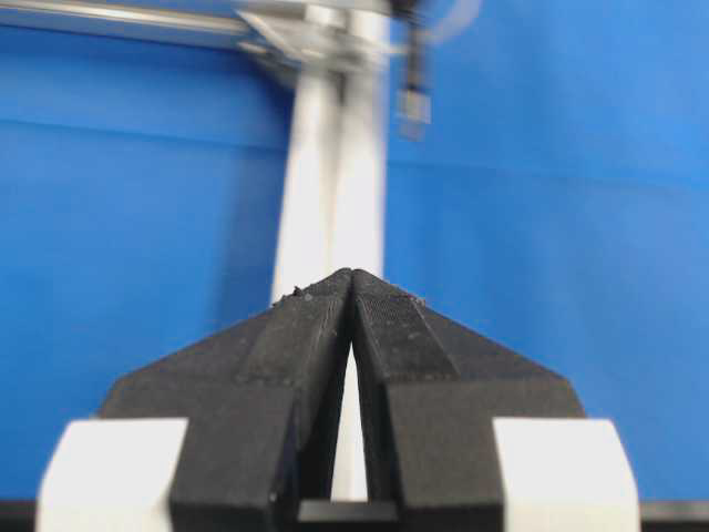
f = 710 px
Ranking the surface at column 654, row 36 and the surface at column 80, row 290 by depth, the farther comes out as the surface at column 654, row 36.
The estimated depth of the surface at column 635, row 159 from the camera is twelve inches.
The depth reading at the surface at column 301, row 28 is twelve inches.
